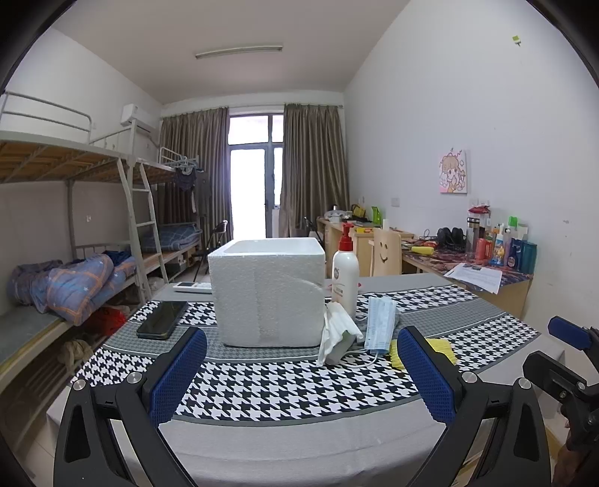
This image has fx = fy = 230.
more remote of the point at [119, 262] and the point at [498, 230] = the point at [119, 262]
camera range to the point at [324, 347] = 1.0 feet
the point at [378, 233] range from camera = 4.3 feet
the point at [374, 97] distance to camera = 7.2 feet
the point at [399, 168] distance from lens = 6.5 feet
the point at [208, 397] range from camera = 0.8 feet
